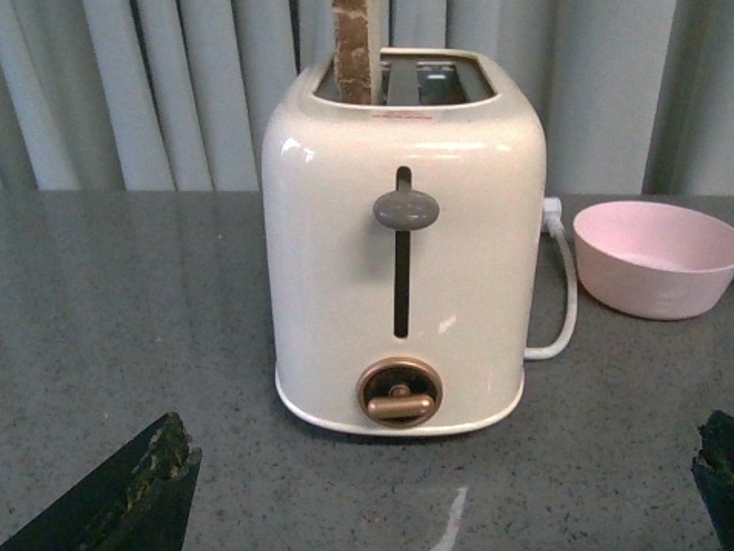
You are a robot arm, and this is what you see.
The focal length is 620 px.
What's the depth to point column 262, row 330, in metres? ~0.404 metres.
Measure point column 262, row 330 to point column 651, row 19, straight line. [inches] ~16.9 inches.
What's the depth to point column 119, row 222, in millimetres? ~565 millimetres.
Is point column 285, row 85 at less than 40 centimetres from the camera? No.
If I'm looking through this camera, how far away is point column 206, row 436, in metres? ~0.315 metres.
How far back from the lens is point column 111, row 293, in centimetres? ~45.1 centimetres.
